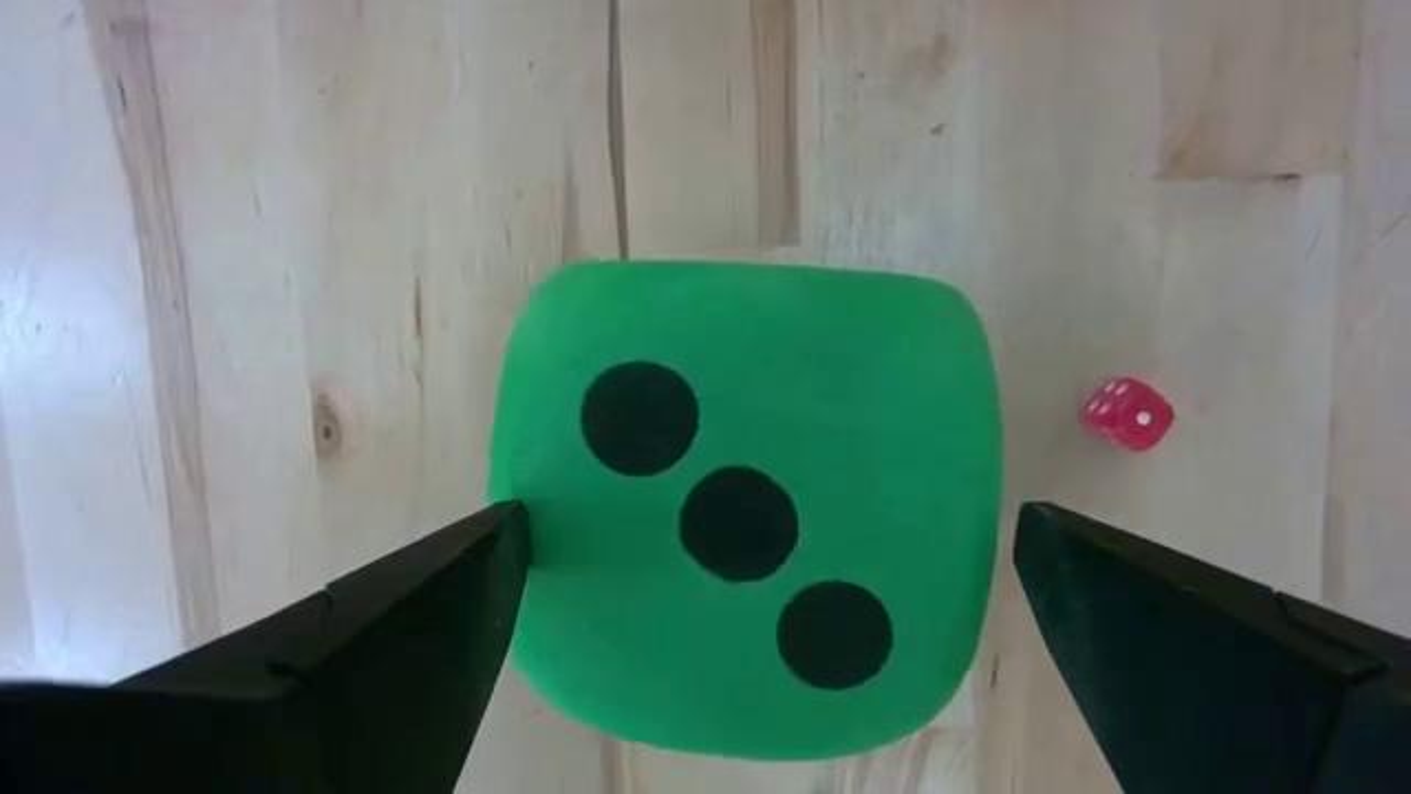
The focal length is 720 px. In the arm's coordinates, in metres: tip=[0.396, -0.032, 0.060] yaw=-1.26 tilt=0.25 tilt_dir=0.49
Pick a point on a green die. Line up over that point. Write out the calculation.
Green die: at (746, 444)
Where the gripper would land: (777, 528)
Offset right in the image ≈ -0.005 m
Offset up in the image ≈ 0.012 m
Image right, in the arm's axes = (cos(yaw), sin(yaw)) = (cos(-1.26), sin(-1.26)) = (0.306, -0.952)
Image up, in the arm's axes = (-sin(yaw), cos(yaw)) = (0.952, 0.306)
Move = offset right × image right + offset up × image up = -0.005 × (0.306, -0.952) + 0.012 × (0.952, 0.306) = (0.010, 0.008) m
New position = tip + move = (0.396, -0.032) + (0.010, 0.008) = (0.406, -0.024) m
Length of the move = √(0.010² + 0.008²) = 0.013 m
Lined up before moving (within 0.02 m)? 0.013 < 0.02, so yes
